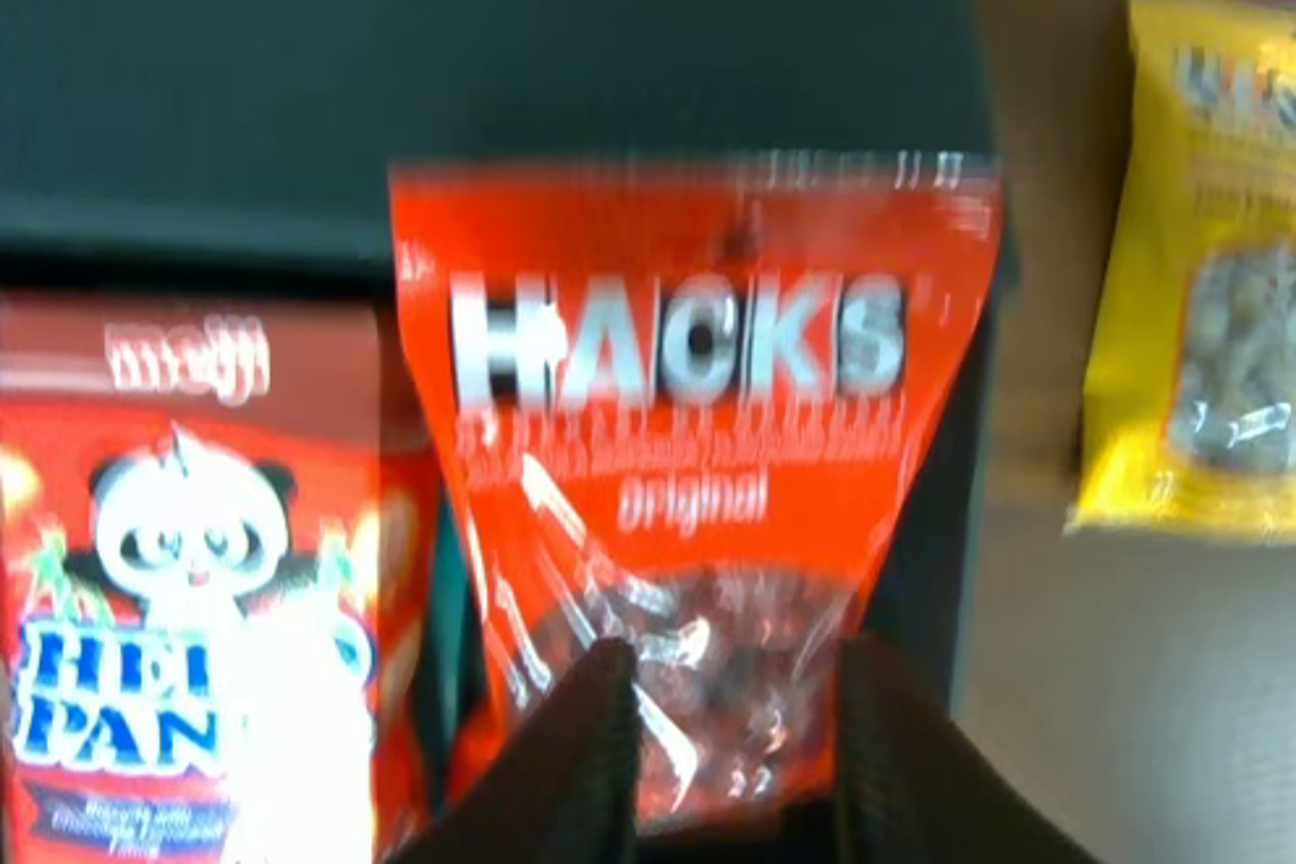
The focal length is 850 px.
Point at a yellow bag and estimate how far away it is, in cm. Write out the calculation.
Position in the image: (1271, 108)
Edge pixels: (1214, 536), (1276, 8)
Span in pixels = √((1276 − 1214)² + (536 − 8)²) = 532 px
True span ≈ 17.4 cm
Distance from the camera = focal length × true span ÷ span in pixels = 850 × 17.4 ÷ 532 = 27.8 cm
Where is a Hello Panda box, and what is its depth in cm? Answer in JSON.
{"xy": [213, 462], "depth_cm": 14.0}
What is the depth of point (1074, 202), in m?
0.268
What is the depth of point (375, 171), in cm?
15.0
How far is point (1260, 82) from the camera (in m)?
0.266
